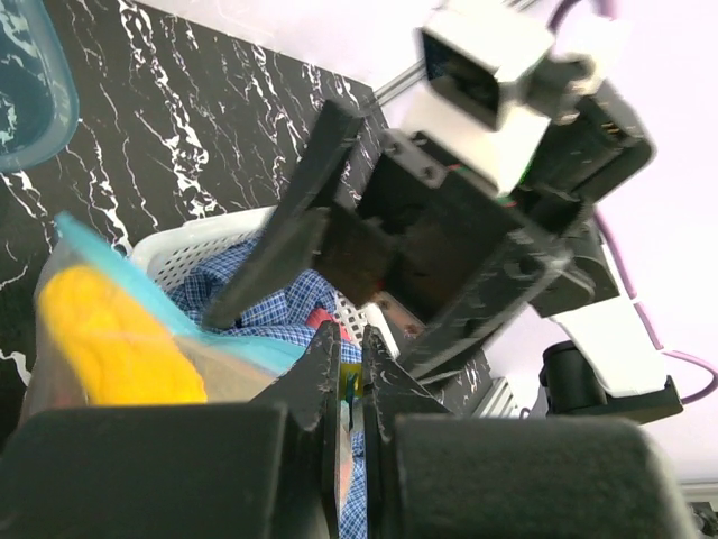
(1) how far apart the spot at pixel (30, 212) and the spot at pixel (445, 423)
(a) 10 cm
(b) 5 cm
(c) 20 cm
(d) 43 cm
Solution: d
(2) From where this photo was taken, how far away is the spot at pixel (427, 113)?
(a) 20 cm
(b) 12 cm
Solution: a
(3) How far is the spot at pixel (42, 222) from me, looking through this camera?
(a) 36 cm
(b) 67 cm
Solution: a
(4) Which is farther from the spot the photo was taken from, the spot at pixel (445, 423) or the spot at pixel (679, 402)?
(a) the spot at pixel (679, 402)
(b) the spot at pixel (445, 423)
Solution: a
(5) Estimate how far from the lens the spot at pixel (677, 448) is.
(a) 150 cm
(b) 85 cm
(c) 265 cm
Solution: b
